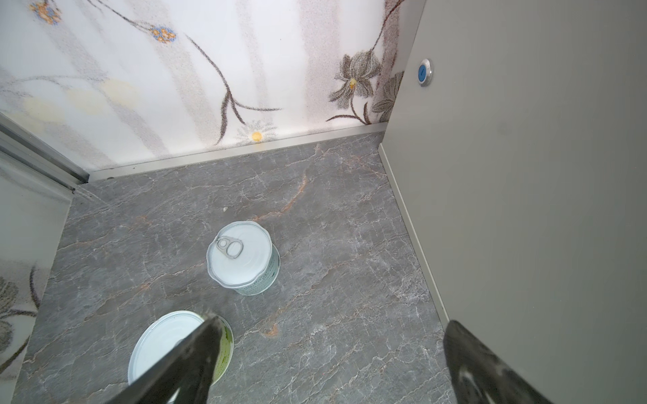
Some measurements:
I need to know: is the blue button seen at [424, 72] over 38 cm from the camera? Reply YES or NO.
NO.
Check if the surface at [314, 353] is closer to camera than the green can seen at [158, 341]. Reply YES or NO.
NO.
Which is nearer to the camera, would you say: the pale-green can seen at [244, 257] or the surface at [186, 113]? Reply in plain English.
Comparing how far the pale-green can seen at [244, 257] and the surface at [186, 113] are from the camera, the nearer is the pale-green can seen at [244, 257].
